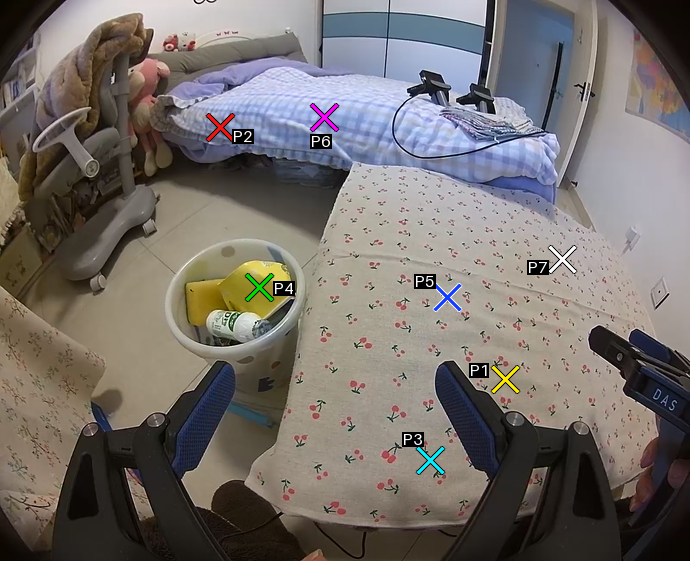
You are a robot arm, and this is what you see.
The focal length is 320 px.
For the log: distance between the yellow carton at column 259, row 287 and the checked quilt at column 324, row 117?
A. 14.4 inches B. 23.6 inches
B.
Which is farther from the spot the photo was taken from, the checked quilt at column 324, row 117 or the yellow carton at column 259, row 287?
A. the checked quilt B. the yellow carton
A.
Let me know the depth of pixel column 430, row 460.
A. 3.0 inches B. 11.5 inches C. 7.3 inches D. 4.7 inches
C.
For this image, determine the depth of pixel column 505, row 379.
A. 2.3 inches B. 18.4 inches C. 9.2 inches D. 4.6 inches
C.
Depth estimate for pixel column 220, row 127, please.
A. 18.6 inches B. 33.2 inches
B.
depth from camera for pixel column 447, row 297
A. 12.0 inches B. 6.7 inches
A.
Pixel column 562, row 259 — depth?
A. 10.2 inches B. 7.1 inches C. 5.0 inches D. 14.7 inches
D.
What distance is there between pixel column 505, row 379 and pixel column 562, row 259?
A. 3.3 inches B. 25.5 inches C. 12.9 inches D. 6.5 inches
C.
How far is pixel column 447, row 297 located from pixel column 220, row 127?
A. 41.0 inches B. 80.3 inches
A.
